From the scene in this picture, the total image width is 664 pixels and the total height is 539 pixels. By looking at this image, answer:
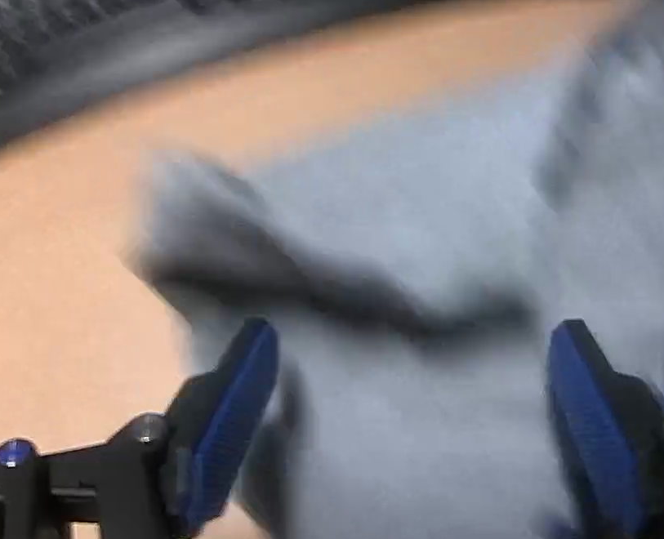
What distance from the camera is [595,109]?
0.621 ft

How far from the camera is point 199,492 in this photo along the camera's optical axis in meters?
0.077

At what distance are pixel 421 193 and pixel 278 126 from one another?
86mm

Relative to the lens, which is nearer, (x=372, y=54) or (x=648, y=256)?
(x=648, y=256)

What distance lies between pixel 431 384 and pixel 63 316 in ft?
0.475

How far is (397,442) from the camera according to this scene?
0.141m

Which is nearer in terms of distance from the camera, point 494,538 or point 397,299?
point 494,538

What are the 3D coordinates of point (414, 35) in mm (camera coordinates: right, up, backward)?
(44, 131, -263)

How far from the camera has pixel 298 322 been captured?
0.532 feet

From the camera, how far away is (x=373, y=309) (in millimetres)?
162

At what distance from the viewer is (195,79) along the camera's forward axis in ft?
0.841

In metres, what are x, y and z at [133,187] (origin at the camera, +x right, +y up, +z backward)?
(-0.092, 0.035, -0.220)

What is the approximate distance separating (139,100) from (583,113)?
22.3cm

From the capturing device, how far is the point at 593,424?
89 millimetres

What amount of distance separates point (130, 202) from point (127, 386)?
8.6 centimetres

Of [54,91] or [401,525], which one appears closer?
[401,525]

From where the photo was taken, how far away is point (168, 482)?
0.249 feet

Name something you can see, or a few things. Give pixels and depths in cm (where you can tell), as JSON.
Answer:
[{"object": "grey shirt", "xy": [455, 239]}, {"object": "wooden desk", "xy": [46, 278], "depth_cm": 19.8}]
